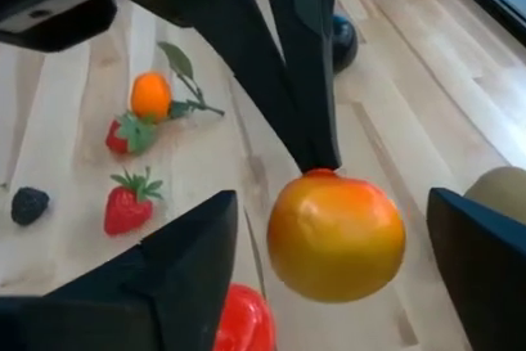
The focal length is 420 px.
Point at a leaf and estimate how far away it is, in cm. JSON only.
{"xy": [178, 58], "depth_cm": 37.4}
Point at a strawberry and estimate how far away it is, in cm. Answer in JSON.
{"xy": [129, 208], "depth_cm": 28.8}
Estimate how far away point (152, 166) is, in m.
0.345
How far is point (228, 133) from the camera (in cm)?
37.5
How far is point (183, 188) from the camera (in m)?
0.331
